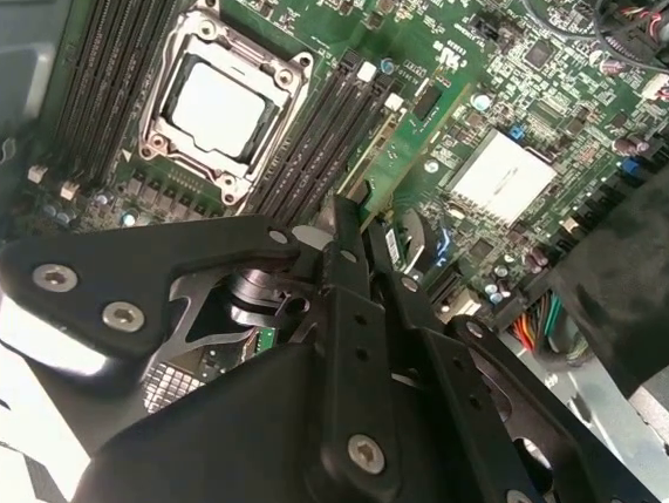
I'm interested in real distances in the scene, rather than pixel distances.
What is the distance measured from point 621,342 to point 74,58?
31.5 centimetres

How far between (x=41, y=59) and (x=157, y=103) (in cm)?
6.4

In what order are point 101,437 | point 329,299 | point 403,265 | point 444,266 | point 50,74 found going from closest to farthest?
point 101,437, point 329,299, point 403,265, point 50,74, point 444,266

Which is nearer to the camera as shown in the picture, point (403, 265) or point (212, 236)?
point (212, 236)

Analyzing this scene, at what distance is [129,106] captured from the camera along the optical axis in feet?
0.850

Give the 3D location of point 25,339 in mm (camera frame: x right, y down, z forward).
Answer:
(-47, 13, 68)

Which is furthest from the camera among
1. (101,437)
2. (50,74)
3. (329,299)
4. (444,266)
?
(444,266)

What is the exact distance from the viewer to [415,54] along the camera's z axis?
246mm

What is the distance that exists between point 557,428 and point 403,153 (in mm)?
97

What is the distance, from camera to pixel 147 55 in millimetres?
245

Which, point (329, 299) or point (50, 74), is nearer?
point (329, 299)

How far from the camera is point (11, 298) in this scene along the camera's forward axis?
0.066 meters

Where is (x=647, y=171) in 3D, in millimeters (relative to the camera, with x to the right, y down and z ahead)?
(171, -44, 257)

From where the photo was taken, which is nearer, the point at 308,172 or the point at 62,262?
the point at 62,262

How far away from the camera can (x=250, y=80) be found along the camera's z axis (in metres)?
0.247

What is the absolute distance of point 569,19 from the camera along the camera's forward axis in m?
0.235

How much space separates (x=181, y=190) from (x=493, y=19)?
0.201 metres

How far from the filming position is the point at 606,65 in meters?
0.244

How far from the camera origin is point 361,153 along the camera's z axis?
26.8cm

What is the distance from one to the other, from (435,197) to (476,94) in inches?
2.49

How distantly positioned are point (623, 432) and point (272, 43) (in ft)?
0.855

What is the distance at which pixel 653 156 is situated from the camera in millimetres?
257

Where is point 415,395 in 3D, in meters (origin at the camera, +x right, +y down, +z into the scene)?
(0.016, 0.029, 0.094)
